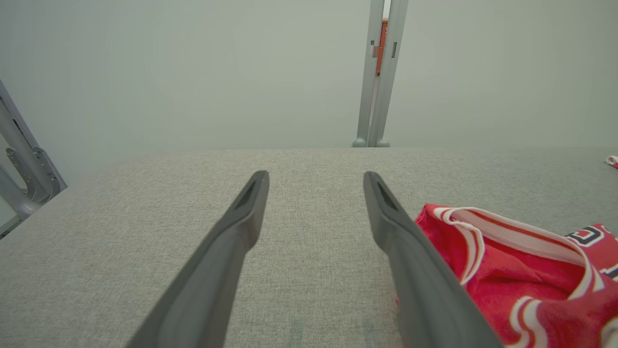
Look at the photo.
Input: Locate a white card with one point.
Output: not in this picture
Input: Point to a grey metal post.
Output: (386,79)
